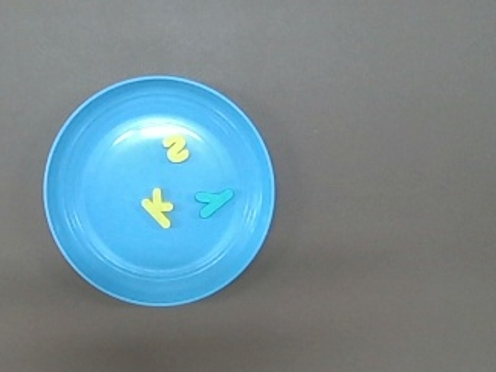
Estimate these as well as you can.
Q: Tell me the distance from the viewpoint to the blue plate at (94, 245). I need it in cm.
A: 52.5 centimetres
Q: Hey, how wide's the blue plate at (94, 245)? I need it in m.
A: 0.198 metres
